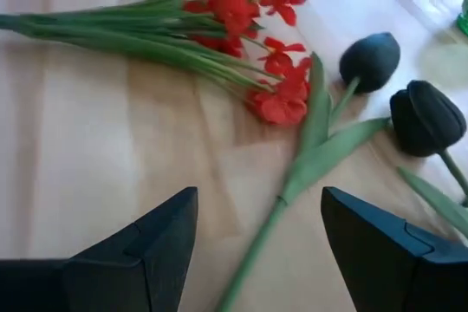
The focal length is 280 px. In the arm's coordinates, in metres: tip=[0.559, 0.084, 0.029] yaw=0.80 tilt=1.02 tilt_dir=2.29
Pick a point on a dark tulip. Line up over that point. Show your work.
Dark tulip: pixel (429, 122)
Going straight down, the gripper lands at: (254, 232)
Offset right in the picture: about 0.100 m
Offset up in the picture: about 0.062 m
Picture right, in the arm's axes = (cos(yaw), sin(yaw)) = (cos(0.80), sin(0.80)) = (0.697, 0.717)
Picture up, in the arm's axes = (-sin(yaw), cos(yaw)) = (-0.717, 0.697)
Move = offset right * picture right + offset up * picture up = 0.100 * (0.697, 0.717) + 0.062 * (-0.717, 0.697) = (0.025, 0.115) m
Target = tip + move = (0.559, 0.084) + (0.025, 0.115) = (0.584, 0.199) m
Length of the move = sqrt(0.025^2 + 0.115^2) = 0.118 m
Already lined up (within 0.02 m)? 0.118 >= 0.02, so no
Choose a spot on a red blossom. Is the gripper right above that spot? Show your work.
Red blossom: pixel (277, 60)
Going straight down, the gripper lands at: (254, 232)
Offset right in the picture: about 0.013 m
Offset up in the picture: about 0.102 m
Picture right, in the arm's axes = (cos(yaw), sin(yaw)) = (cos(0.80), sin(0.80)) = (0.697, 0.717)
Picture up, in the arm's axes = (-sin(yaw), cos(yaw)) = (-0.717, 0.697)
Move = offset right * picture right + offset up * picture up = 0.013 * (0.697, 0.717) + 0.102 * (-0.717, 0.697) = (-0.064, 0.080) m
Target = tip + move = (0.559, 0.084) + (-0.064, 0.080) = (0.495, 0.164) m
Length of the move = sqrt((-0.064)^2 + 0.080^2) = 0.102 m
Lined up (within 0.02 m)? 0.102 >= 0.02, so no
